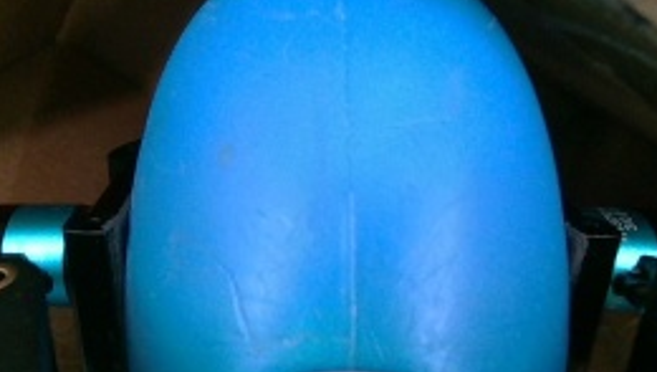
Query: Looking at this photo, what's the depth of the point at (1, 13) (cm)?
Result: In camera coordinates, the point at (1, 13) has a depth of 13.7 centimeters.
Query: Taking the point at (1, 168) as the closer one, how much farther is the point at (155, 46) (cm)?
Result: The point at (155, 46) is more remote from the camera than the point at (1, 168) by 8.9 centimeters.
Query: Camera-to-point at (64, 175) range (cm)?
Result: The range from the camera to the point at (64, 175) is 12.7 centimeters.
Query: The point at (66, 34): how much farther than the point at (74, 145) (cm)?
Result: The extra depth of the point at (66, 34) over the point at (74, 145) is 5.2 centimeters.
